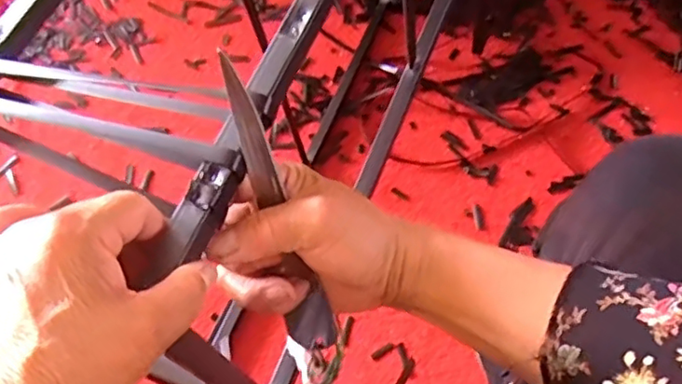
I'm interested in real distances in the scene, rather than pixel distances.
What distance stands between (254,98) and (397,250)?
4.02 inches

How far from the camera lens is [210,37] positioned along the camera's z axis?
1000 millimetres

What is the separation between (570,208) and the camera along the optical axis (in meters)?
0.462

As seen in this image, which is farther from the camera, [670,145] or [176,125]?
[176,125]

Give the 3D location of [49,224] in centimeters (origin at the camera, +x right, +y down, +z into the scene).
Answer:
(-10.8, 1.2, 22.6)

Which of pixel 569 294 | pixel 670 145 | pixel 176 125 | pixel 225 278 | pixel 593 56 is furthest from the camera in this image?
pixel 593 56

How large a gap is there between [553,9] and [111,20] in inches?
29.13

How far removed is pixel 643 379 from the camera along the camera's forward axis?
0.868 feet

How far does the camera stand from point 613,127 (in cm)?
95.5

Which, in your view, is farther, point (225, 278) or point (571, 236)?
point (571, 236)

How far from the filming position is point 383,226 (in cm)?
30.4

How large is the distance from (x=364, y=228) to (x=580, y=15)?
36.12 inches

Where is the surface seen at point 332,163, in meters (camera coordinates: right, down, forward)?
(-0.013, -0.043, 0.916)

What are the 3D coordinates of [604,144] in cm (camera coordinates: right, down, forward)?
(40.3, -7.4, 93.8)

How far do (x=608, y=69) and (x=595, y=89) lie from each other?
49 millimetres

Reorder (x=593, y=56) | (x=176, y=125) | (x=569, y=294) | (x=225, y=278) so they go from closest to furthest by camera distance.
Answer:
(x=569, y=294) < (x=225, y=278) < (x=176, y=125) < (x=593, y=56)

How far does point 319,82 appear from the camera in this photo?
962 millimetres

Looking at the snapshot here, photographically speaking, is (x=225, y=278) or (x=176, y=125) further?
(x=176, y=125)

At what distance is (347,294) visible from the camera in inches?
12.37

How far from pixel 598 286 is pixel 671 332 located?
0.119 feet

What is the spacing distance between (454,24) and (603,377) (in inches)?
33.26

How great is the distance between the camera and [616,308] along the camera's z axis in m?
0.278

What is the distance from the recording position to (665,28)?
105.9 cm
